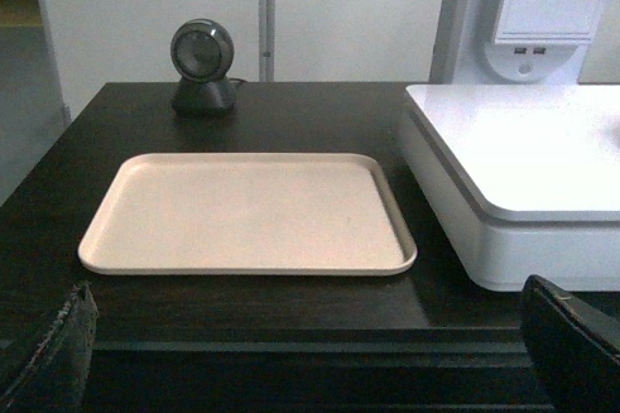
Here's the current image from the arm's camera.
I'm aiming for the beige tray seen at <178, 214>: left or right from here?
left
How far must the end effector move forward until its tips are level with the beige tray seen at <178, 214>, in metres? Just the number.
0.368
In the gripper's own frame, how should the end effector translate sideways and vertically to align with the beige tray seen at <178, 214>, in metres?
0.091 to the left, 0.216 down
